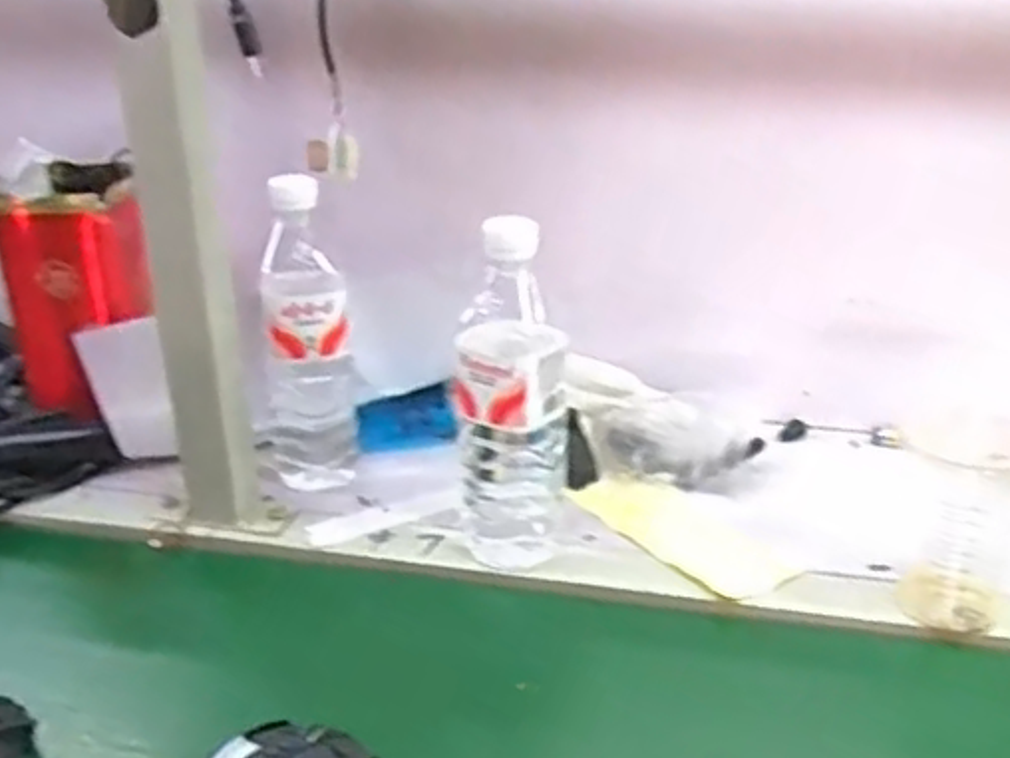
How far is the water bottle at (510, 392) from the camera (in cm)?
73.3
